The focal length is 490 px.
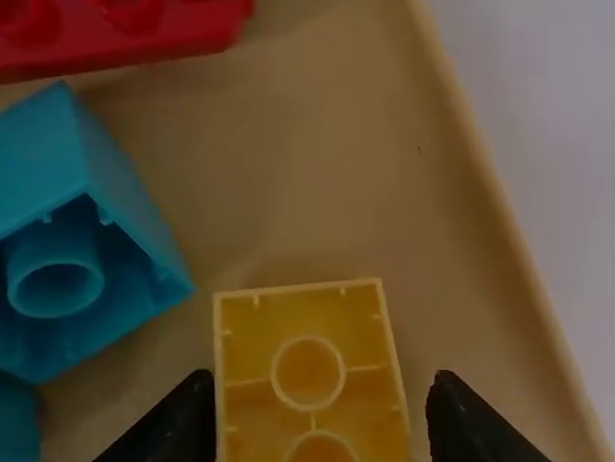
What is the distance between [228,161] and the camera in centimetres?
9.8

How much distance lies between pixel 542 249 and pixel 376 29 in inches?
2.41

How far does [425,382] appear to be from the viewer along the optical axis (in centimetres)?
10.5

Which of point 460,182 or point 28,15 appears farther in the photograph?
point 460,182

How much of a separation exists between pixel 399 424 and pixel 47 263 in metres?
0.06

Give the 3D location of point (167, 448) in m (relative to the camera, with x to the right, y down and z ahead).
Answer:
(-0.019, 0.030, 0.067)

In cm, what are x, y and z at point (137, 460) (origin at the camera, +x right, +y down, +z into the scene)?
(-2.1, 2.9, 6.2)

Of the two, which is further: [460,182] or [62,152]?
[460,182]

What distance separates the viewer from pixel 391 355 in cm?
8.6

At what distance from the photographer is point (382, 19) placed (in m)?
0.10

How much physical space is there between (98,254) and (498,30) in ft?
0.31

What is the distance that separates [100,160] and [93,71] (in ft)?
0.07

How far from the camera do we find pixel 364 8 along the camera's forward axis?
97 millimetres

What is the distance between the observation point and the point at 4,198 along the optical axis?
68mm

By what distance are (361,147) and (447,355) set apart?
0.05m

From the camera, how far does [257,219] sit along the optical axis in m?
0.10

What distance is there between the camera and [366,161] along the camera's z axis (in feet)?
0.33

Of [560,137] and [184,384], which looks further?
[560,137]

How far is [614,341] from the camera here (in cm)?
11.3

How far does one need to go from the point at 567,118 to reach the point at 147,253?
0.09 metres

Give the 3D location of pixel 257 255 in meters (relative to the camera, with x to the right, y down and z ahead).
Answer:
(-0.010, 0.005, 0.100)
